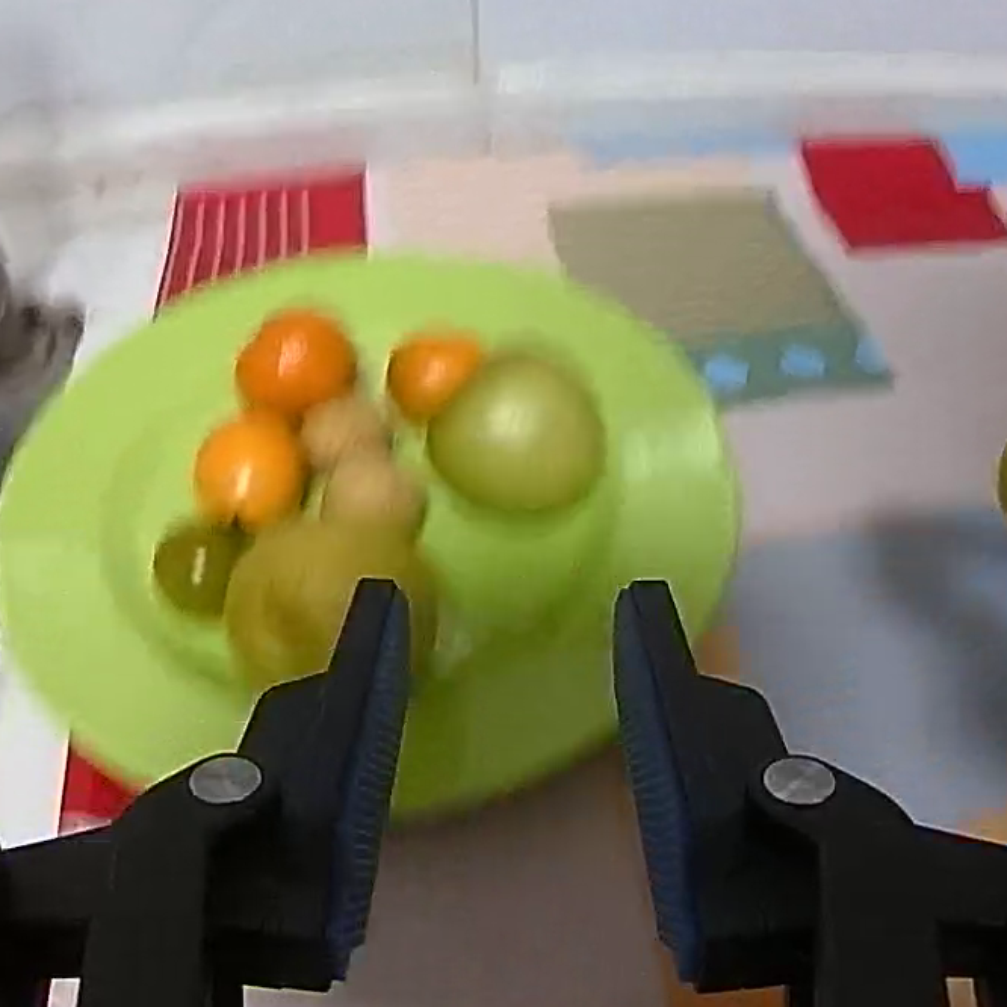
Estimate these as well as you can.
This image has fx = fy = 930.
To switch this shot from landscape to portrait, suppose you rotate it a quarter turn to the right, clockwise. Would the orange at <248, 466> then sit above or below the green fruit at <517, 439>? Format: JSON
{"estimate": "above"}
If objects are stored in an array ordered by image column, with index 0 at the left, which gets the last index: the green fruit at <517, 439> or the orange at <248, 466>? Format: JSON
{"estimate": "the green fruit"}
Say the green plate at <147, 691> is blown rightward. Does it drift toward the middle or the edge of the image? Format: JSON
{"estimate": "the middle"}
